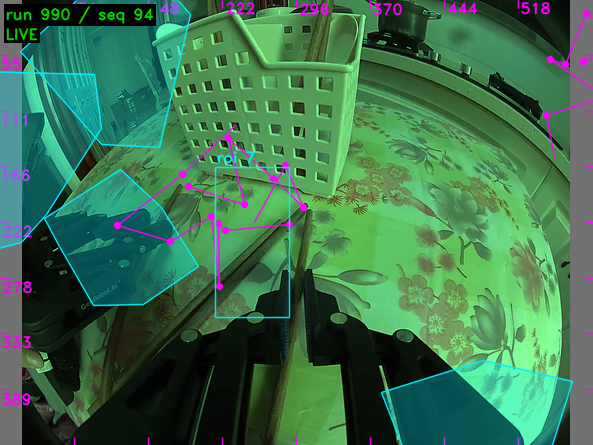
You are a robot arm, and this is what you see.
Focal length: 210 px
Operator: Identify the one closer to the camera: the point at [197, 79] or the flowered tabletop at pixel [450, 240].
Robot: The point at [197, 79].
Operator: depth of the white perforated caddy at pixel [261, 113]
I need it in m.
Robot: Approx. 0.127 m.
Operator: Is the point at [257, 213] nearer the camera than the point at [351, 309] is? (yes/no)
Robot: No.
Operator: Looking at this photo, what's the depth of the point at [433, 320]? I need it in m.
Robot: Approx. 0.109 m.
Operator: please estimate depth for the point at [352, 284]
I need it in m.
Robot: Approx. 0.130 m.
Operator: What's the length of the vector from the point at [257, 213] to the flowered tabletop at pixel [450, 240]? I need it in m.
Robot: Approx. 0.166 m.
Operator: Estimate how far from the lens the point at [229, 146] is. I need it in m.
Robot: Approx. 0.161 m.
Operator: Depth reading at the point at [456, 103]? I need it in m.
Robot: Approx. 0.338 m.
